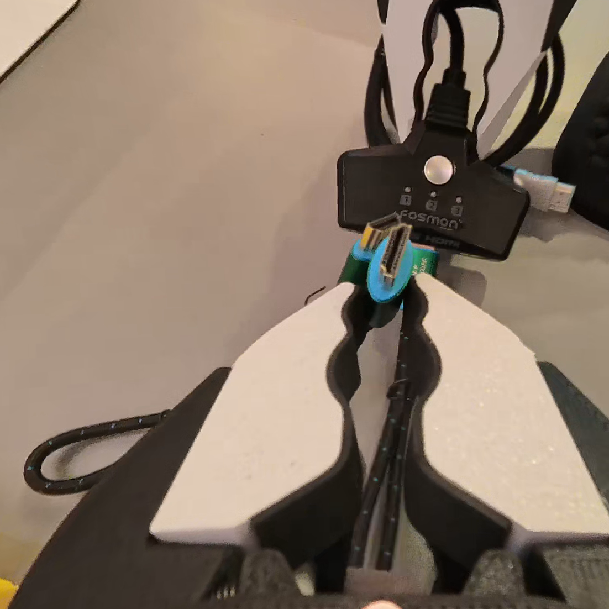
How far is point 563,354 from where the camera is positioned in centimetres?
22.3

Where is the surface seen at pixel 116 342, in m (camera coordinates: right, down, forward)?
(-0.097, 0.022, 0.265)

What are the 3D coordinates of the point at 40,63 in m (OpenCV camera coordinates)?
(-0.182, -0.172, 0.372)

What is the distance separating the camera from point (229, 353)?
252 mm

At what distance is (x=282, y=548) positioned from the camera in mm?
66

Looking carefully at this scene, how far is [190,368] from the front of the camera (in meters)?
0.25

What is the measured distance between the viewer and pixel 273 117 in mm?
324

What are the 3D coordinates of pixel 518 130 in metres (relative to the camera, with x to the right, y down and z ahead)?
(0.125, -0.100, 0.242)

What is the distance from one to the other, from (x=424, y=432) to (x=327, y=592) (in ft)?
0.53

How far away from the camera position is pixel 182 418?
8.5 centimetres

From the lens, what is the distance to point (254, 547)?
0.06 m

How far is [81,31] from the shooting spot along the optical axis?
0.38 m

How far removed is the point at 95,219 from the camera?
0.996ft
